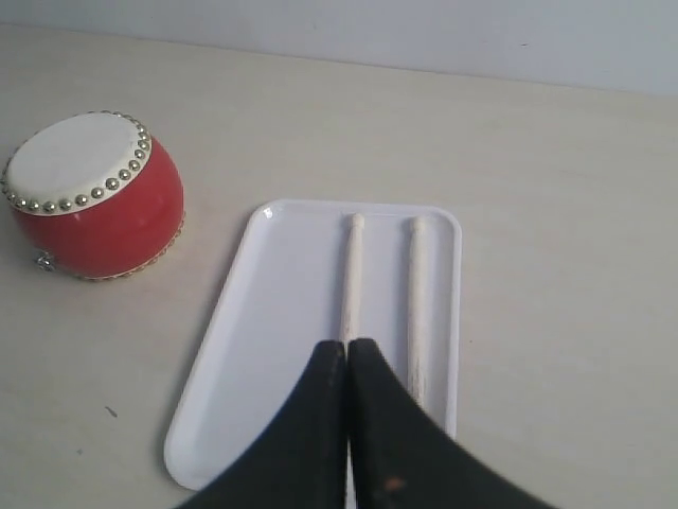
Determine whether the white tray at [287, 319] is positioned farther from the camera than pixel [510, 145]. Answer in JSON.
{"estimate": false}
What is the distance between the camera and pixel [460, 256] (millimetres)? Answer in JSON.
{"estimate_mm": 442}
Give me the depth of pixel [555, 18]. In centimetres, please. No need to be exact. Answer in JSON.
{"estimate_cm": 53}
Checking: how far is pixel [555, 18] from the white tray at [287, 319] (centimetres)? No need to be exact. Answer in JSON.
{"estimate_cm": 40}
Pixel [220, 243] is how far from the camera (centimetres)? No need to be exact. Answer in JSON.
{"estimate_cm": 48}
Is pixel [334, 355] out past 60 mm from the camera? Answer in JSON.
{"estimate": true}
